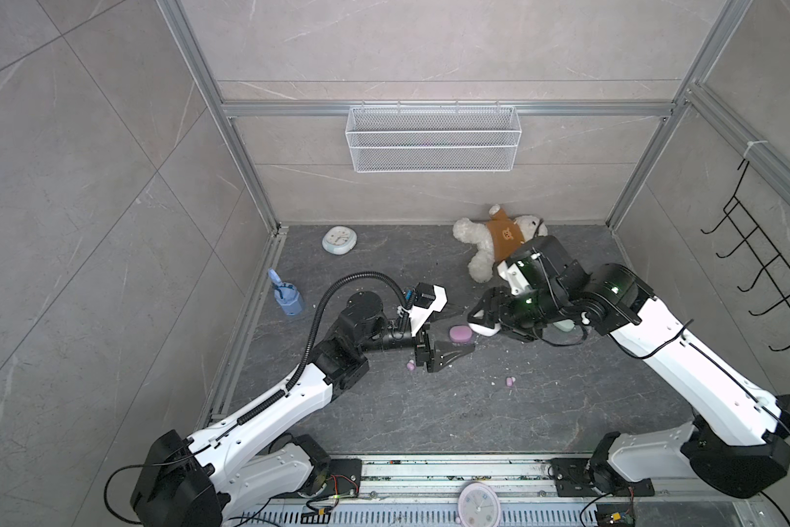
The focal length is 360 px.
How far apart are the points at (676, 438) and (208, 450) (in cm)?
62.6
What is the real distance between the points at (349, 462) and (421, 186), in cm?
78.2
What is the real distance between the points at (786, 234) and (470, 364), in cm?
70.1
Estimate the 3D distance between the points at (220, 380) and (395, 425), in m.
0.491
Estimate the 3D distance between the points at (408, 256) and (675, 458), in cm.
81.0
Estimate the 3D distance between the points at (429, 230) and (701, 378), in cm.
89.4
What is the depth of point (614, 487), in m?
0.654
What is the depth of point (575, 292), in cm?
45.3
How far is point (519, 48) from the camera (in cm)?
83.4
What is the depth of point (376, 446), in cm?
79.5
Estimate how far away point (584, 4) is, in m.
0.772
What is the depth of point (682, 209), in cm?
96.0
